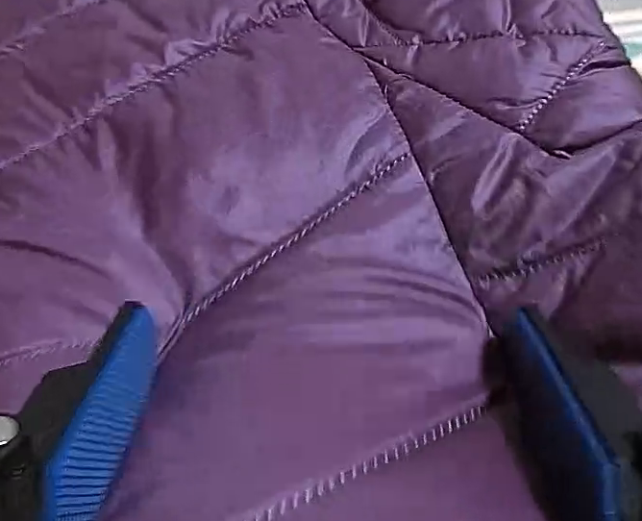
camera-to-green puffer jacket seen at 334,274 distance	green puffer jacket not found
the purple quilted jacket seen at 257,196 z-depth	142 millimetres
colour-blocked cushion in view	nope
